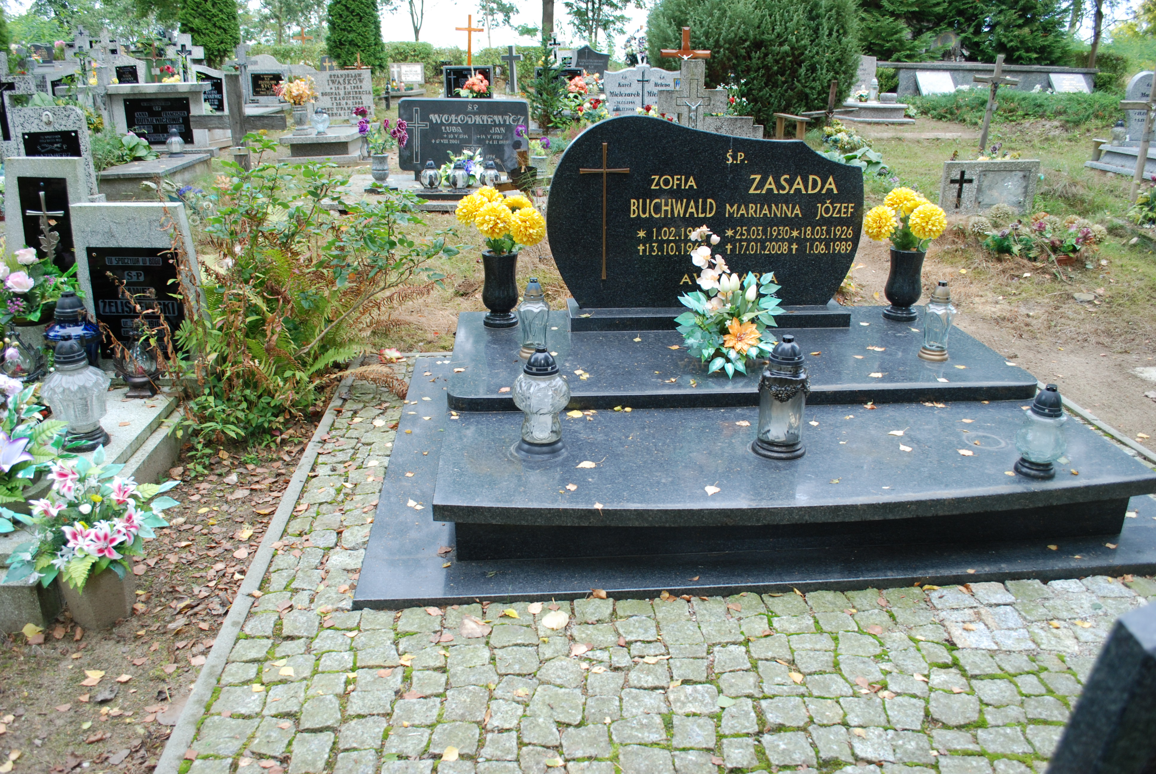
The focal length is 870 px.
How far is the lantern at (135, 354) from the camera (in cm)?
299.8
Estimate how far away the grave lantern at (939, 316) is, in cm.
334.5
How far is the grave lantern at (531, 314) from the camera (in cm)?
332.1
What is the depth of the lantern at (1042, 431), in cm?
284.2
